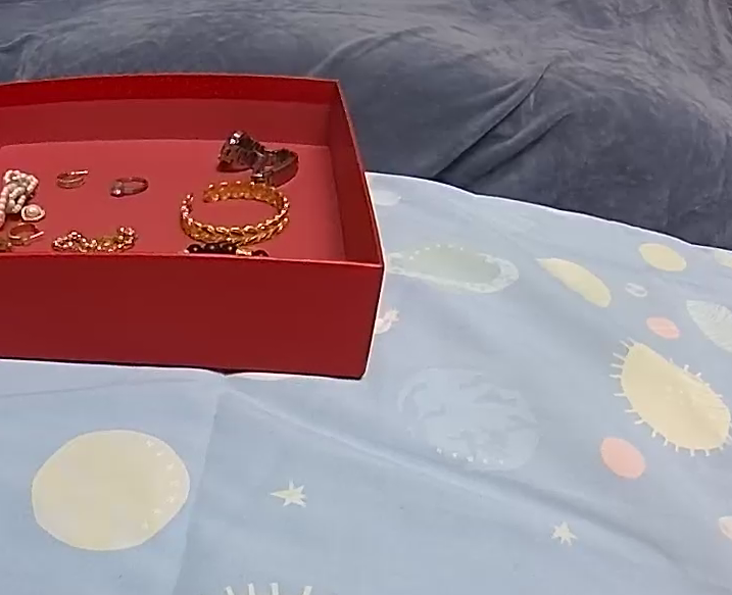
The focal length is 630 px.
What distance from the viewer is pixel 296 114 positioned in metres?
0.414

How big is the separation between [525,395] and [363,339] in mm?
74

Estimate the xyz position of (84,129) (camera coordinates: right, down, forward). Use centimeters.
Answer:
(-18.7, -12.5, 39.9)

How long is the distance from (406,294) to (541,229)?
0.143 metres

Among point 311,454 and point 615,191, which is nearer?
point 311,454

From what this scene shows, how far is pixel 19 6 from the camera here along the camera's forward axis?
0.895 meters

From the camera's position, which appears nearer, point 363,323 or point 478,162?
point 363,323

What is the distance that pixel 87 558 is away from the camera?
0.157m

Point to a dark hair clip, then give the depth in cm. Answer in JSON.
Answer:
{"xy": [257, 158], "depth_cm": 38.3}

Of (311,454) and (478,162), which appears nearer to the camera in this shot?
(311,454)

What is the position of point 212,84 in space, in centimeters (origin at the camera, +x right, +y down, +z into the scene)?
(-9.4, -14.6, 39.7)

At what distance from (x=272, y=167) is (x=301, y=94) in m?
0.073

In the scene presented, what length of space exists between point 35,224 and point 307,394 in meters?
0.192

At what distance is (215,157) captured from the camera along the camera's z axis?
39.5 cm

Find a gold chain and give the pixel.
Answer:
[94,244]

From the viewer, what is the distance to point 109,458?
0.189 m

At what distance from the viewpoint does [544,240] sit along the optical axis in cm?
37.6

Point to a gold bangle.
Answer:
(235, 211)

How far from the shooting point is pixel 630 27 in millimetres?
1085

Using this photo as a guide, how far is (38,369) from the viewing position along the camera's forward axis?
21.6 centimetres

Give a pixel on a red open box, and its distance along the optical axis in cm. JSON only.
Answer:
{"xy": [97, 321], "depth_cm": 21.3}
